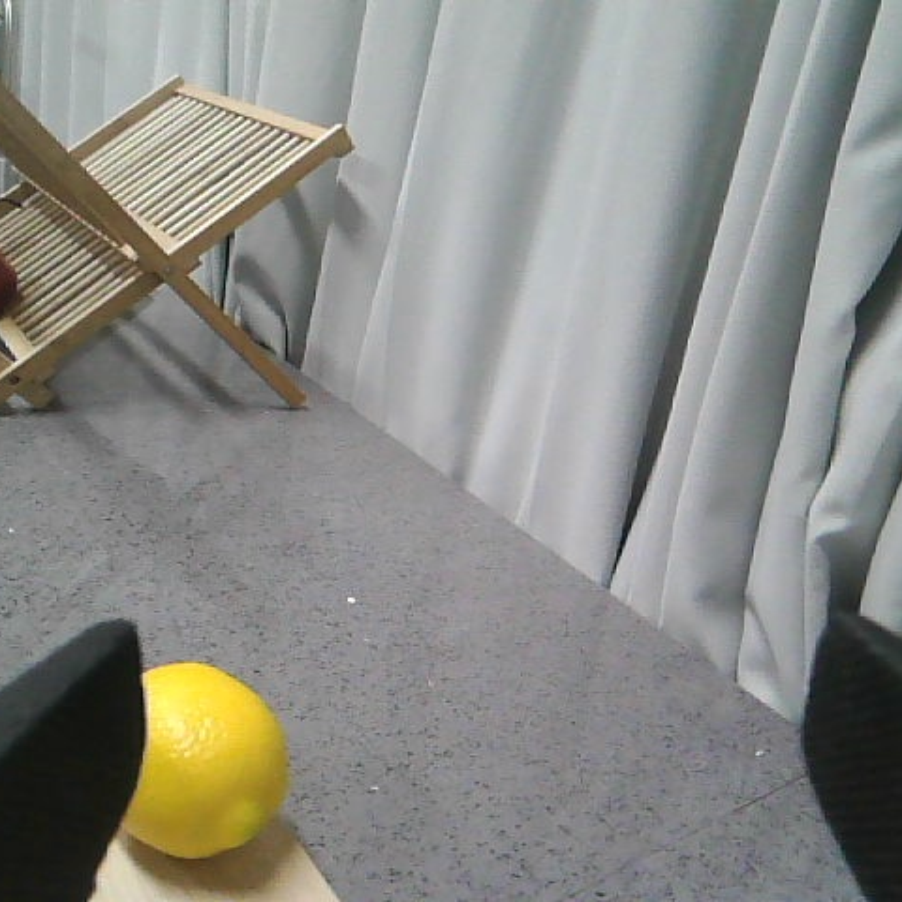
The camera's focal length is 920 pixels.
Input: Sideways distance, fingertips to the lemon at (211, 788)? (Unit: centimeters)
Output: Roughly 9.8 centimeters left.
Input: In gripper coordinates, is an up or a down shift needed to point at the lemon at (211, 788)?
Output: The gripper should go down.
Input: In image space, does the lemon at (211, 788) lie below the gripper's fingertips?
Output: Yes.
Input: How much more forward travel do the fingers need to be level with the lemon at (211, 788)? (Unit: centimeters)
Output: 16.9 centimeters in the pointing direction.
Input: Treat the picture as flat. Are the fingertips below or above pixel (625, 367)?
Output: In the picture, the fingertips are below pixel (625, 367).
